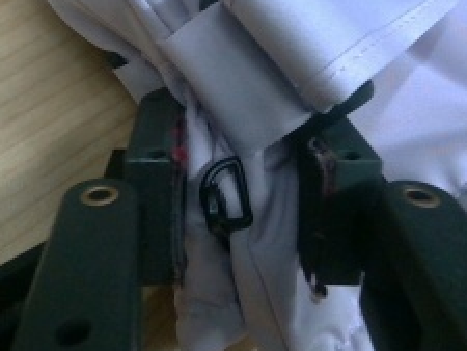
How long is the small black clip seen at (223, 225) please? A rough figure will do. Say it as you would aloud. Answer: Fourteen millimetres.
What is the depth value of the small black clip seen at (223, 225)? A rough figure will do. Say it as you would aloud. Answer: Eighty-nine millimetres.
